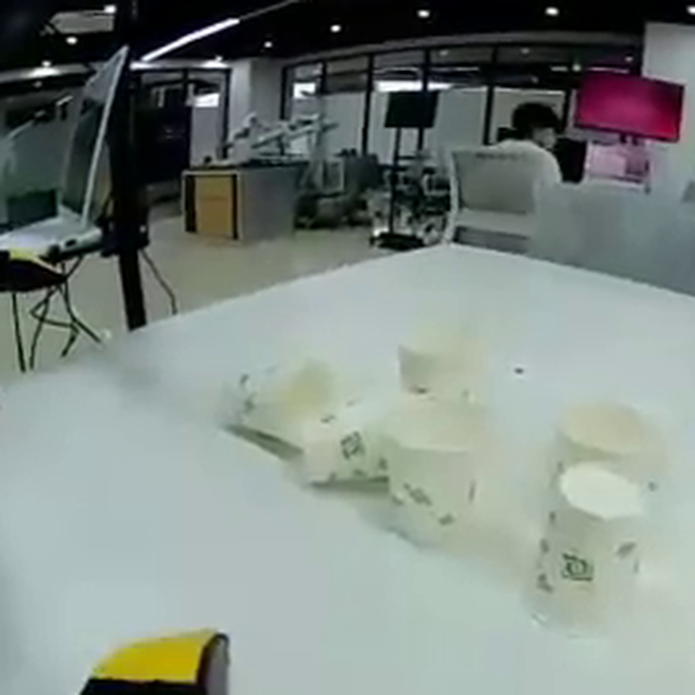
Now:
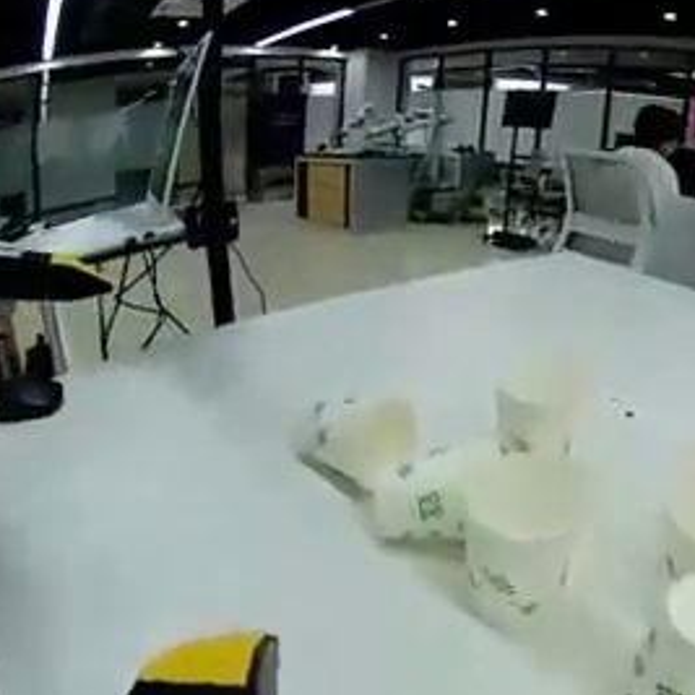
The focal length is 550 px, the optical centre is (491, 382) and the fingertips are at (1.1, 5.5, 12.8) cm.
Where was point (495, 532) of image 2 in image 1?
[413, 448]
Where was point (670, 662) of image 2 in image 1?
[569, 532]
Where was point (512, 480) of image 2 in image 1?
[423, 410]
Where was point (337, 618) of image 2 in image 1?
[274, 554]
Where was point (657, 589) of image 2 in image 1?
[553, 485]
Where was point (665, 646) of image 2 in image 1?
[564, 521]
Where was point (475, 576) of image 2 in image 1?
[397, 495]
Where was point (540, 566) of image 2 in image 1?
[452, 477]
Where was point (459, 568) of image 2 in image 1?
[383, 498]
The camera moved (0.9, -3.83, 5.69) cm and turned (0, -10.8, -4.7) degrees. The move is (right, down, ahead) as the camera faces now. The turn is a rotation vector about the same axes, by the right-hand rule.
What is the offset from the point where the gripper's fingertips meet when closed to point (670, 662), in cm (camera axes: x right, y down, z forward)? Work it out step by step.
Match in image 1: (569, 532)
Lens distortion: too large to triangulate
Estimated depth ≈ 21.0 cm
Right of the camera ≈ 7.8 cm
Down from the camera ≈ 12.3 cm
Offset = (right, down, depth) - fingertips = (7.8, 12.3, 21.0) - (1.1, 5.5, 12.8) = (6.7, 6.8, 8.2) cm
Would closing now pinch that exact spot? no
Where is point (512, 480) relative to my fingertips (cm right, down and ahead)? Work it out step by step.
Match in image 1: (423, 410)
Lens distortion: small
Corrected for the turn = (423, 410) rotated by (0, 10.8, 4.7) degrees = (525, 408)
Parallax in y = 408 - 480 = -72 px
Pixels from centre = 408 - 382 = 26 px
Depth = (focal length × move down - pixels from centre × move ahead) / parallax = (550 × (-3.83) - 26 × 5.69) / (-72) = (-2106.5 - 147.94) / (-72) = -2254.44 / (-72) = 31.3 cm
Right of the camera = (x - centre x) × depth / focal length = (512 - 491) × 31.3 / 550 = 1.2 cm
Down from the camera = (y - centre y) × depth / focal length = (480 - 382) × 31.3 / 550 = 5.6 cm
Offset = (right, down, depth) - fingertips = (1.2, 5.6, 31.3) - (1.1, 5.5, 12.8) = (0.1, 0.1, 18.5) cm
Would closing now pinch that exact spot? no
